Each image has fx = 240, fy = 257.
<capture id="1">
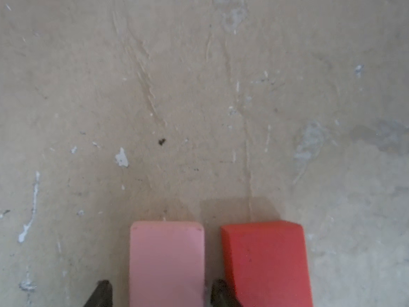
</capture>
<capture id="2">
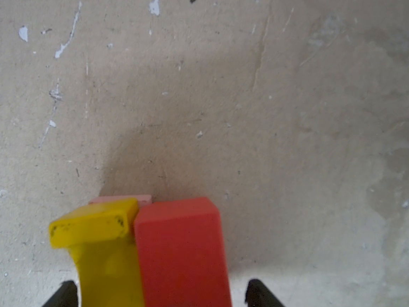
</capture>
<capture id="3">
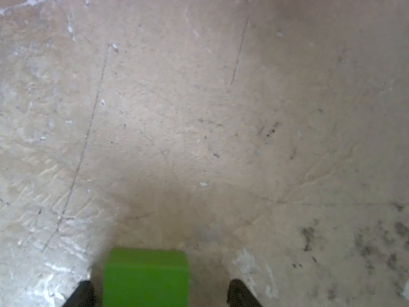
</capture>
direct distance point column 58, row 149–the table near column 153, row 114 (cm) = 4.1
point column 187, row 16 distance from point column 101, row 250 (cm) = 9.6
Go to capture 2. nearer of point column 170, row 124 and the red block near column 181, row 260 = red block near column 181, row 260
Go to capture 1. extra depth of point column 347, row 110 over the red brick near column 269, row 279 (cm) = 3.5
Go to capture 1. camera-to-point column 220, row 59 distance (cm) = 12.0
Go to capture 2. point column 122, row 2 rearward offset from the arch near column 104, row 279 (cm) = 4.1
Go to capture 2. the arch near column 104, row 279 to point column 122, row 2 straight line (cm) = 12.5
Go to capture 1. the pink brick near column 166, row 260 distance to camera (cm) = 8.4
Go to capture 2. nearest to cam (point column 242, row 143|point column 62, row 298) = point column 62, row 298
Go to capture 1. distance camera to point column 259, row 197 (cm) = 11.5
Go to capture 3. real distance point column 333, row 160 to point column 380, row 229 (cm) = 3.5
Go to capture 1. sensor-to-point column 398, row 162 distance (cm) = 12.9
